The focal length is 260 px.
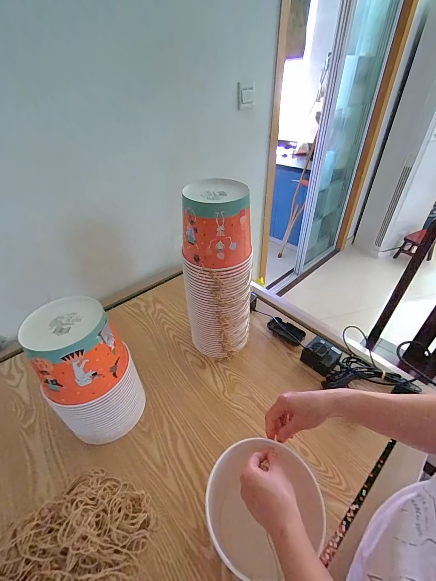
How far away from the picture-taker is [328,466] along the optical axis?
51.1cm

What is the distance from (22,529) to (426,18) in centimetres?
312.1

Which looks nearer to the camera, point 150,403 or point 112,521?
point 112,521

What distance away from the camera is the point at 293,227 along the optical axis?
98.70 inches

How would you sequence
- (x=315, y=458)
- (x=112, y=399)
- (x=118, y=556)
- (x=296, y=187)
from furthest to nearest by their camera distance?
1. (x=296, y=187)
2. (x=112, y=399)
3. (x=315, y=458)
4. (x=118, y=556)

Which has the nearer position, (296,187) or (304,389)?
(304,389)

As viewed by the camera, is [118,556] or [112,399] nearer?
[118,556]

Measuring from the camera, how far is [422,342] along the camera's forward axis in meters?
1.069

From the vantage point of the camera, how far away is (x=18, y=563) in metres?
0.390

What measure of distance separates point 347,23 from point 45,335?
70.08 inches

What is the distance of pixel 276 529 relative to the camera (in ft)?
1.057

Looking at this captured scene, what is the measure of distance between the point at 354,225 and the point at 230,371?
94.43 inches

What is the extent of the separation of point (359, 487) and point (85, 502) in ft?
1.611

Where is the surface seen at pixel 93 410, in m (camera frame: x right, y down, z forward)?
(-0.265, 0.255, 0.554)

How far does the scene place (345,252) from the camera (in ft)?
8.558

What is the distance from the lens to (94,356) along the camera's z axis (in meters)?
0.433

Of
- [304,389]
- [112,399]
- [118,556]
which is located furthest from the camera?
[304,389]

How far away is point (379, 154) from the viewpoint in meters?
2.196

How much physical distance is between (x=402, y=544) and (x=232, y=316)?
433 mm

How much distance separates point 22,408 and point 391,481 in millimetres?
803

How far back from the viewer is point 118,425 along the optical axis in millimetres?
568

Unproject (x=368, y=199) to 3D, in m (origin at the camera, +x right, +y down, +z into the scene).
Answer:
(1.372, -0.833, 2.384)

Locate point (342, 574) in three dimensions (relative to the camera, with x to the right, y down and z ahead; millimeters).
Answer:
(192, 440, 403)
